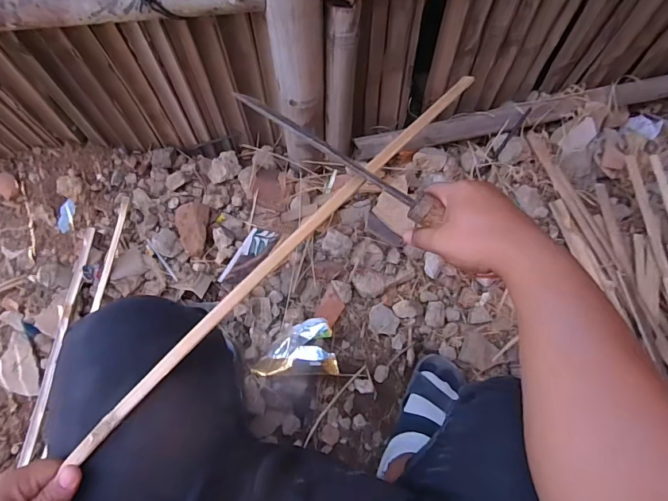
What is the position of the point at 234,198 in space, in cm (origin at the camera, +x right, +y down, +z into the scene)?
(-19.9, -10.2, 80.0)

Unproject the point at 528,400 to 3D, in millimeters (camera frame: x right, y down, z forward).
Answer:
(144, 113, 328)

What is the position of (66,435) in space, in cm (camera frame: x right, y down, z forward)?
(-23.6, 16.2, 34.4)

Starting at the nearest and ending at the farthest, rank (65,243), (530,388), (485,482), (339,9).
(530,388)
(485,482)
(339,9)
(65,243)

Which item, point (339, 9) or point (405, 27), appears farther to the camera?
point (405, 27)

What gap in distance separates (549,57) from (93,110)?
0.812m

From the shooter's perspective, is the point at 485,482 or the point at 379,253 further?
the point at 379,253

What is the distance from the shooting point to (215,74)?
67.2cm

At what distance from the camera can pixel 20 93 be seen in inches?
25.24

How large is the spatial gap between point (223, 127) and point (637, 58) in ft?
2.556

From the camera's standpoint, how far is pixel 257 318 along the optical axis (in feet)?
2.520

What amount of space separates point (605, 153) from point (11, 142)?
112.5cm

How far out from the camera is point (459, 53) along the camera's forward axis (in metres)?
0.707

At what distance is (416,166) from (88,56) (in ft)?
1.940

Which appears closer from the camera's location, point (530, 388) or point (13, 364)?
point (530, 388)

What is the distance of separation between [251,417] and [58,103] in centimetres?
64.2

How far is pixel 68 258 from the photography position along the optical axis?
2.399ft

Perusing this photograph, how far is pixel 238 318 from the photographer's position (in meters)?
0.772

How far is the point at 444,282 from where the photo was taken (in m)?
0.805

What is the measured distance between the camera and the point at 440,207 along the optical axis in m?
0.410

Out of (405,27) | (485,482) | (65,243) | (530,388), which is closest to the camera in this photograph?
(530,388)

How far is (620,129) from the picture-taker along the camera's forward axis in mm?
912

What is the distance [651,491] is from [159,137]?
824 mm
